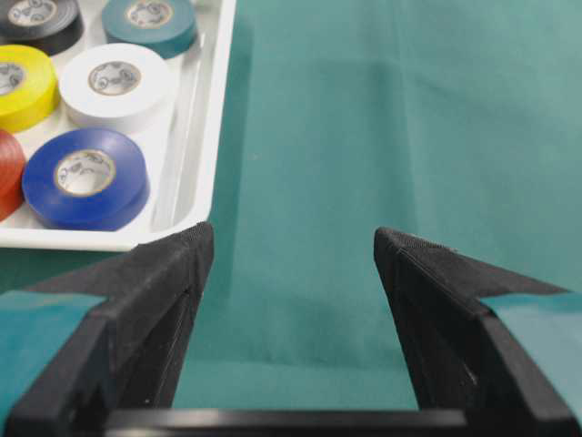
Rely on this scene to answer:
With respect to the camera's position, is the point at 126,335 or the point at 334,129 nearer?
the point at 126,335

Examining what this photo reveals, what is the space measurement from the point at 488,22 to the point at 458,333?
0.467 meters

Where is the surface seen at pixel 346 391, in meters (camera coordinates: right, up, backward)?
(0.035, -0.094, -0.307)

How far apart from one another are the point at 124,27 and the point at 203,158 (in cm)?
17.4

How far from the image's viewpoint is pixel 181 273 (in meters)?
0.129

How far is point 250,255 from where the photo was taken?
1.163 ft

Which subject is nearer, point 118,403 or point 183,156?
point 118,403

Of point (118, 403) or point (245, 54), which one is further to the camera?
point (245, 54)

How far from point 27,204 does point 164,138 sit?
9.9 cm

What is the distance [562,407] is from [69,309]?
0.077m

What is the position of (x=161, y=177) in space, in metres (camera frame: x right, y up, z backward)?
(-0.080, 0.025, -0.386)

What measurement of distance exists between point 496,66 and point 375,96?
4.37 inches

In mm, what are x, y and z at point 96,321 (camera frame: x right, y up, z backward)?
(-29, -17, -92)

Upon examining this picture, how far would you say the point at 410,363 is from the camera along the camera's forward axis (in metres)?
0.136

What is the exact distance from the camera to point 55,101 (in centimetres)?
41.2

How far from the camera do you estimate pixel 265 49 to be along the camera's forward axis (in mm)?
471

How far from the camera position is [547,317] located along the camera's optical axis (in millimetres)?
94

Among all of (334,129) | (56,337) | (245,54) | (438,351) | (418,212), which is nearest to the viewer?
(56,337)

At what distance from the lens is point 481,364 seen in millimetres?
95

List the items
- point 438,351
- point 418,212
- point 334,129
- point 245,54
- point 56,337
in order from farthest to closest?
point 245,54 → point 334,129 → point 418,212 → point 438,351 → point 56,337

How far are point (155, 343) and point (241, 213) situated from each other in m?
0.243

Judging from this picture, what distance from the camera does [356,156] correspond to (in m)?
0.406

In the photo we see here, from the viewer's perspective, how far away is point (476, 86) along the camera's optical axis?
1.491 feet
